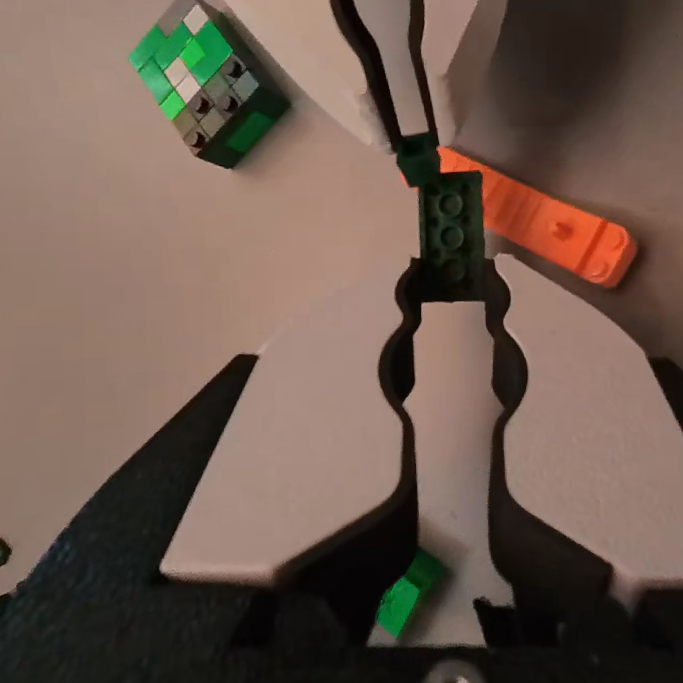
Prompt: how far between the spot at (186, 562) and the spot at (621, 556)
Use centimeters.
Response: ~4.9 centimeters

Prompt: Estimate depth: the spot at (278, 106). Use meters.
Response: The depth is 0.191 meters.

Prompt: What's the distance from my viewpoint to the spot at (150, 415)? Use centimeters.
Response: Depth: 22.7 centimeters.

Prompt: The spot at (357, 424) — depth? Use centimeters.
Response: Roughly 8.4 centimeters from the viewpoint.

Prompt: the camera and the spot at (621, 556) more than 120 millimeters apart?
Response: No

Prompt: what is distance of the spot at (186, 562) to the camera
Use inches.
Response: Looks like 2.8 inches.

